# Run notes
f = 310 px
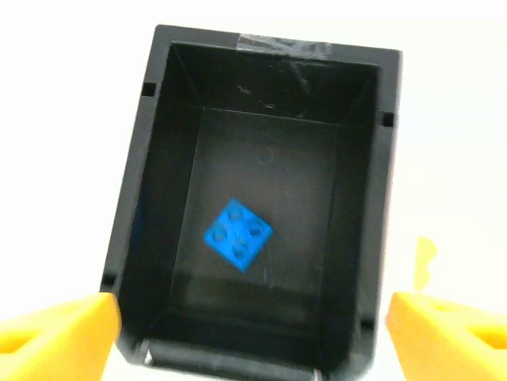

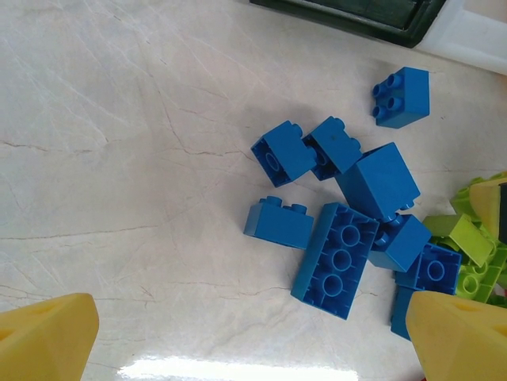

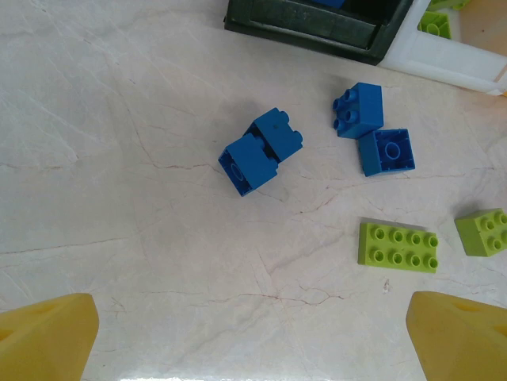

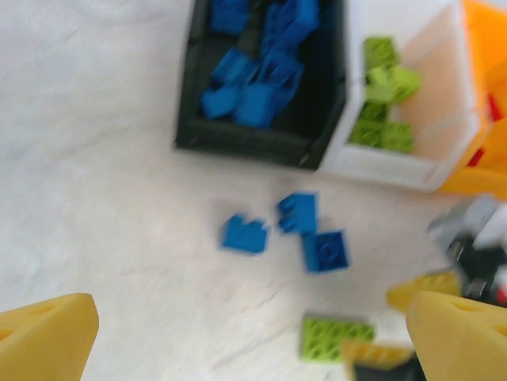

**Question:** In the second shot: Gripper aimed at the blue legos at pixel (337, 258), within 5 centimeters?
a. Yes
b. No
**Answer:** b

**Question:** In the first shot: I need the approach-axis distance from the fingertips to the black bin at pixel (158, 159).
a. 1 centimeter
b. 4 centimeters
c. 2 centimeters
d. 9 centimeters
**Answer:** d

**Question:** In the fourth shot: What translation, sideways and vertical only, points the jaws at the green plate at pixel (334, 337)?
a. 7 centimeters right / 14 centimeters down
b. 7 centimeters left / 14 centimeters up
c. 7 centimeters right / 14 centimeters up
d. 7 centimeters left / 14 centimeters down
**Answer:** a

